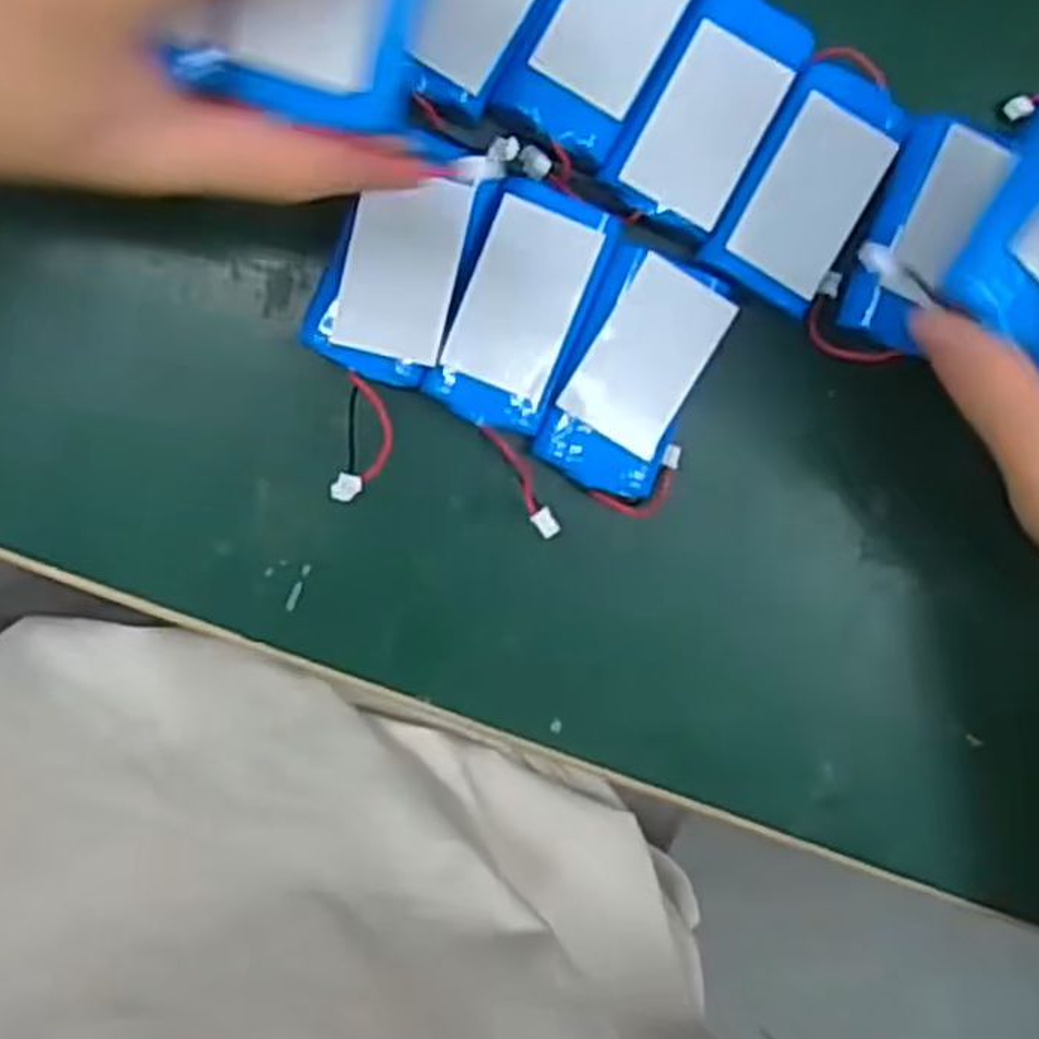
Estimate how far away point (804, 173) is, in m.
0.293
